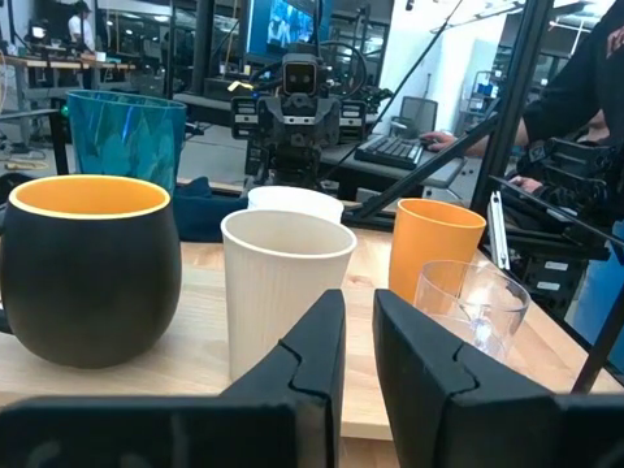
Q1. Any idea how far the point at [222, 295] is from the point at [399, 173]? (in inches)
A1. Around 28 in.

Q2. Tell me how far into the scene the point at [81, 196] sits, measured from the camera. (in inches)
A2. Around 11 in.

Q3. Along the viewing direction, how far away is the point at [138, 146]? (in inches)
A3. Around 13 in.

